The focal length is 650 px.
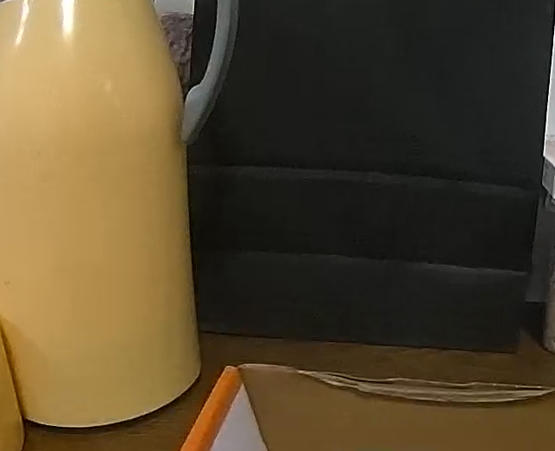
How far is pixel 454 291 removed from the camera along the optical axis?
1.465 ft

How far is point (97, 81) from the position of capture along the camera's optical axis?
33.0 cm

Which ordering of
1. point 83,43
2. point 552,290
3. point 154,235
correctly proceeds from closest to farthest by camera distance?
point 83,43 → point 154,235 → point 552,290

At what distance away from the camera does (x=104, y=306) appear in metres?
0.35

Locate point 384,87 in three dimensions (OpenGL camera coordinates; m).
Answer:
(0.070, 0.096, -0.433)

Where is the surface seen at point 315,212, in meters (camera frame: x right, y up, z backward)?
(0.027, 0.010, -0.460)

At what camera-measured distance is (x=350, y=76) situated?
0.44 meters

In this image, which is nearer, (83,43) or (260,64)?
(83,43)

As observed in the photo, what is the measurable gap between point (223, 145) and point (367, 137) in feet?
0.34

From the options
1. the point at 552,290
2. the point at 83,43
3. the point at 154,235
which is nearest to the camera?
the point at 83,43

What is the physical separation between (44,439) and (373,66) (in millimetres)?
319

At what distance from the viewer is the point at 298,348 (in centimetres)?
46.8

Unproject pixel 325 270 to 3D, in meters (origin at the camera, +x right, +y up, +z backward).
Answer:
(0.035, -0.033, -0.466)

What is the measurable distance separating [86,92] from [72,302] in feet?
0.37

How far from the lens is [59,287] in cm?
34.3

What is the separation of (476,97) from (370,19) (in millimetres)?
90

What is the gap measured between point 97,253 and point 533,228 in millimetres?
287

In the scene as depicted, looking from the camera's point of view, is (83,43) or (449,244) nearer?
(83,43)

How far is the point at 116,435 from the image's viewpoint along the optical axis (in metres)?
0.36

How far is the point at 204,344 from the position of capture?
0.47 meters

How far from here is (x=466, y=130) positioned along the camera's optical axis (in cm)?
42.4
